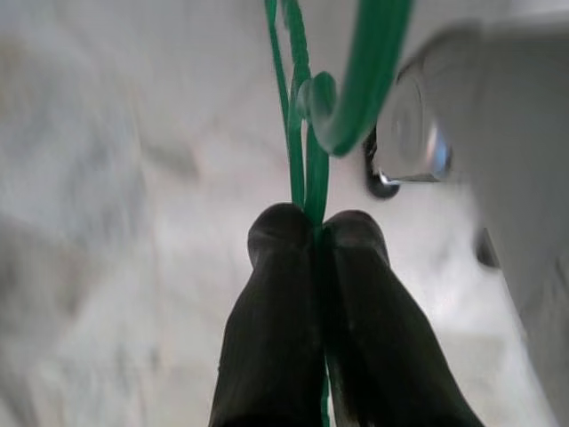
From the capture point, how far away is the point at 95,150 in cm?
64.8

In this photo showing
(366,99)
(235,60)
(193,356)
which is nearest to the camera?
(366,99)

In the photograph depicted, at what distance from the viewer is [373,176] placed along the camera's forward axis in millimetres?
607

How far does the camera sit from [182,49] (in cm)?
59.3

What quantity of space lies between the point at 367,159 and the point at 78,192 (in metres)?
0.528

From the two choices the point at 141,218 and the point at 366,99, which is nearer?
the point at 366,99

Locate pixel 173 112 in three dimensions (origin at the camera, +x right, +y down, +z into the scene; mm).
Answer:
(-192, -178, 620)

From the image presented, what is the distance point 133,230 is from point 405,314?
2.240ft

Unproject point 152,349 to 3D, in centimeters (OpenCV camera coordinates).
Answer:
(-27.0, 27.1, 73.3)

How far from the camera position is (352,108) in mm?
84

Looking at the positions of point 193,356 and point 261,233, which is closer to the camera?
point 261,233

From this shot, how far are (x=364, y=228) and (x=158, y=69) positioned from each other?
620mm

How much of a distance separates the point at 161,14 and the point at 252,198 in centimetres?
33.6

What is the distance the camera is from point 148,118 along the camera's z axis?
0.627 metres

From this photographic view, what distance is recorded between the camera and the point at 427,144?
260 millimetres

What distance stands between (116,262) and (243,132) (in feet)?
1.153

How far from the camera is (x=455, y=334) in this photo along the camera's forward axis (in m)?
0.667

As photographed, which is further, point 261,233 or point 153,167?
point 153,167

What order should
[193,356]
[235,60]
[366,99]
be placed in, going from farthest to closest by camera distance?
1. [193,356]
2. [235,60]
3. [366,99]

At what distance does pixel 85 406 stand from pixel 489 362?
0.841m

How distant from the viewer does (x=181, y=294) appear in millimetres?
699

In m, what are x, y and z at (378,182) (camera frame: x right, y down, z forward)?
(0.156, -0.055, 0.603)

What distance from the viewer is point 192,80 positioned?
1.981 ft
